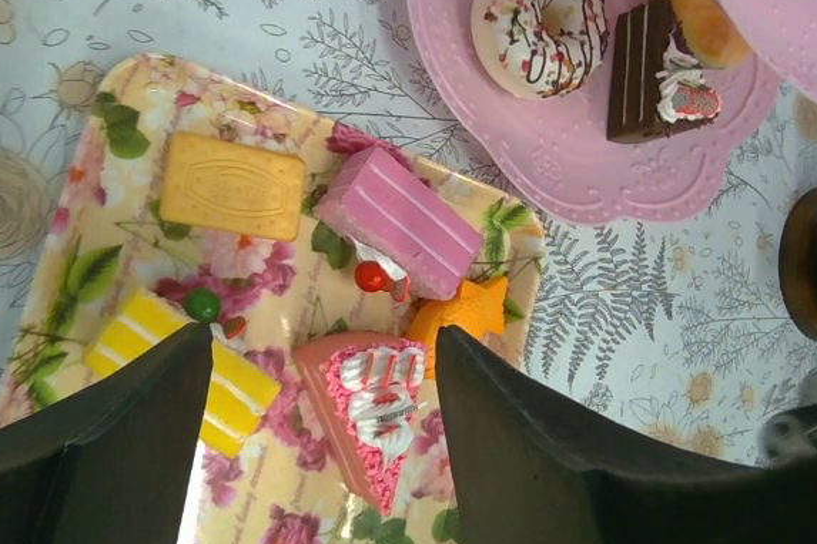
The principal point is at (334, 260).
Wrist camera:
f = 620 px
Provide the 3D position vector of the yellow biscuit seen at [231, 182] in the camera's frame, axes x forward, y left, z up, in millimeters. 242, 40, 30
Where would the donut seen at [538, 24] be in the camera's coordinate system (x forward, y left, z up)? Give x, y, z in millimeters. 271, -91, 105
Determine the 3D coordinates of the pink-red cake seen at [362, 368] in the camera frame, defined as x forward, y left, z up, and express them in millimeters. 231, -11, -41
